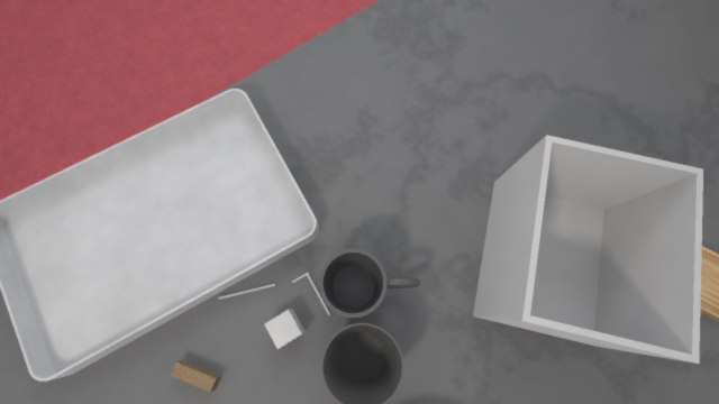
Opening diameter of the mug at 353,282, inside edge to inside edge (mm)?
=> 66
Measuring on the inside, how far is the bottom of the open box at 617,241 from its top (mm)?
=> 151
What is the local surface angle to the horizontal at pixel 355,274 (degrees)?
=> 0
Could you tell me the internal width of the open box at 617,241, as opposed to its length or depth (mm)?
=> 143
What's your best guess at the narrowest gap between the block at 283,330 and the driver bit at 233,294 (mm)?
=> 35
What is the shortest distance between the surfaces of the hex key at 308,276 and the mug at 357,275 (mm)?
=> 11
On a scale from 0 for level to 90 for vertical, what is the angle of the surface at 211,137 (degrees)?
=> 0
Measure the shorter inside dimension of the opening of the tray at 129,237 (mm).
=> 229
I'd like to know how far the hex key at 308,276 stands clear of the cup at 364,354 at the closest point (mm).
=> 32
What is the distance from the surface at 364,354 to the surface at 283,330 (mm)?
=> 105
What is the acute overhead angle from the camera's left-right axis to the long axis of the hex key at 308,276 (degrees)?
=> 60
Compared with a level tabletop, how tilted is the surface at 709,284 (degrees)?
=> 0
